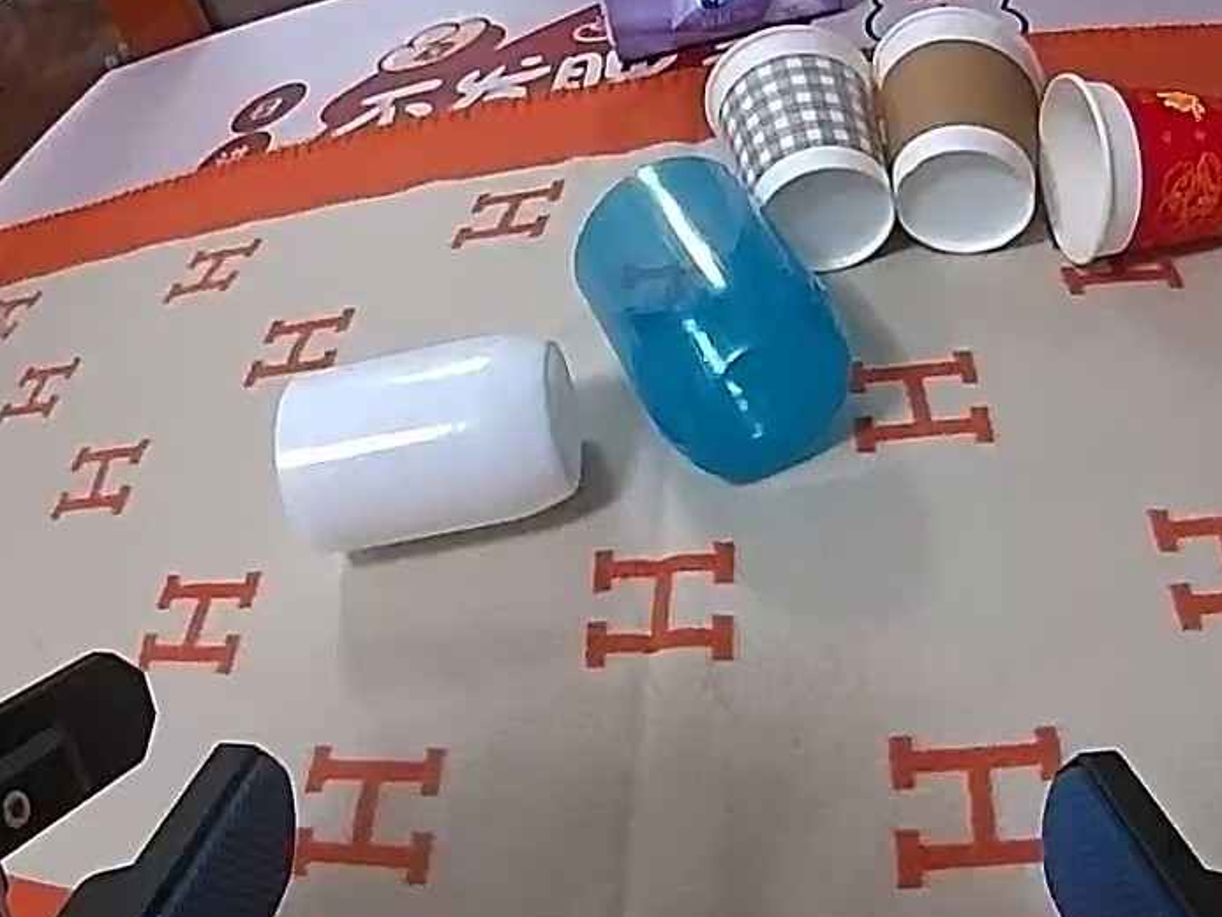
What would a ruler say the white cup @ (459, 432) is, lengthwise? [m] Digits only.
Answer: 0.100
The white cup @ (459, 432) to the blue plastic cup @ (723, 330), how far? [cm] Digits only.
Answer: 8.8
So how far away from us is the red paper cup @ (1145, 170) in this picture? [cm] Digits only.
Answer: 34.5
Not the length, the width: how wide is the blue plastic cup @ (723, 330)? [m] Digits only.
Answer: 0.068
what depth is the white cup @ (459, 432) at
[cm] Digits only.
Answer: 33.4
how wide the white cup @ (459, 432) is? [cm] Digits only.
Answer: 6.0
